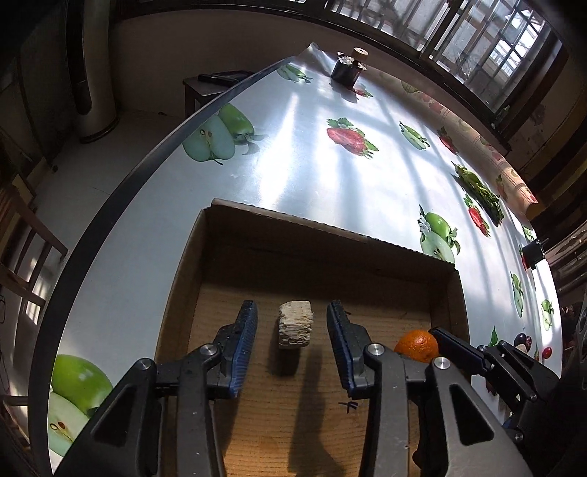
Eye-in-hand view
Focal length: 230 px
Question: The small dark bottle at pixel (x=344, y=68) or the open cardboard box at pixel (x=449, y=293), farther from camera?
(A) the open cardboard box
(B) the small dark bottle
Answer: (B)

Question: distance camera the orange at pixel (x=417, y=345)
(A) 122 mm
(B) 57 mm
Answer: (A)

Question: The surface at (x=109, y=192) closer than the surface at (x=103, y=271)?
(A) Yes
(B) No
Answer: (B)

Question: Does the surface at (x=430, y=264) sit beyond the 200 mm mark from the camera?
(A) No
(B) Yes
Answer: (A)

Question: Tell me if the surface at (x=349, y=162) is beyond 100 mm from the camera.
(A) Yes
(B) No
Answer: (A)

